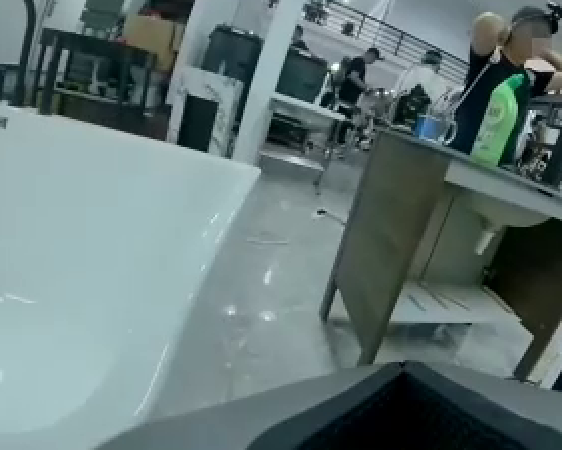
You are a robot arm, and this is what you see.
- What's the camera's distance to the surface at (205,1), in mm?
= 2876
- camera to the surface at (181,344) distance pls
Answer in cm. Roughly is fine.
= 24
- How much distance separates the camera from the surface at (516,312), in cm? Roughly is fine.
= 97
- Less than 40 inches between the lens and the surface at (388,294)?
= yes
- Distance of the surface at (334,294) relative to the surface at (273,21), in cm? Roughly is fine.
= 265
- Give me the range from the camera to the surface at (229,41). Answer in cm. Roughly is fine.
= 299
